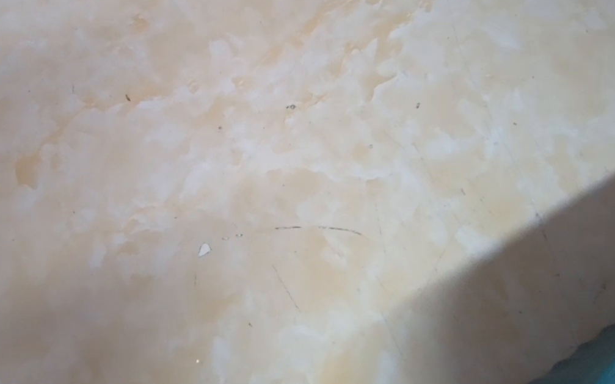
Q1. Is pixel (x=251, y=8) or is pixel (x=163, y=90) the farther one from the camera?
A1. pixel (x=251, y=8)

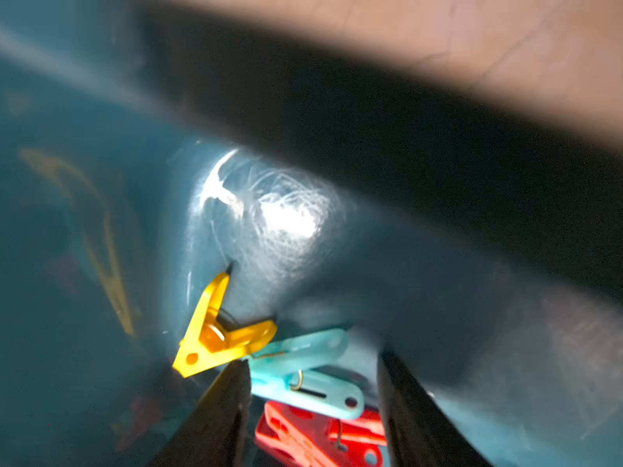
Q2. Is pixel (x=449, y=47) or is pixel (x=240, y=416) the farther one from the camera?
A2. pixel (x=240, y=416)

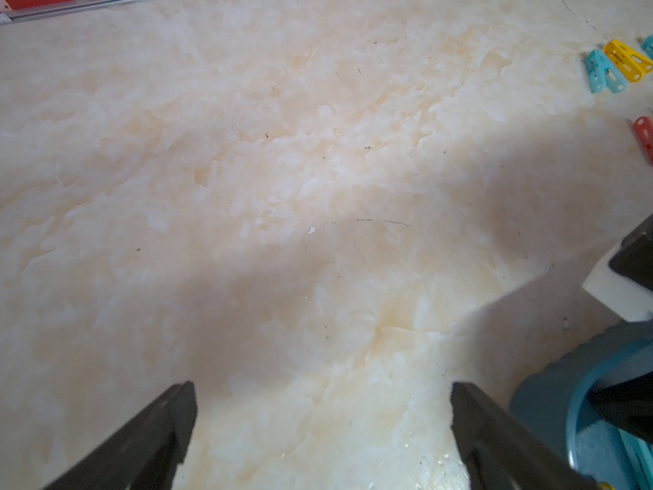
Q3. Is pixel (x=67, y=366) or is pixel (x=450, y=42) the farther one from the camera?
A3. pixel (x=450, y=42)

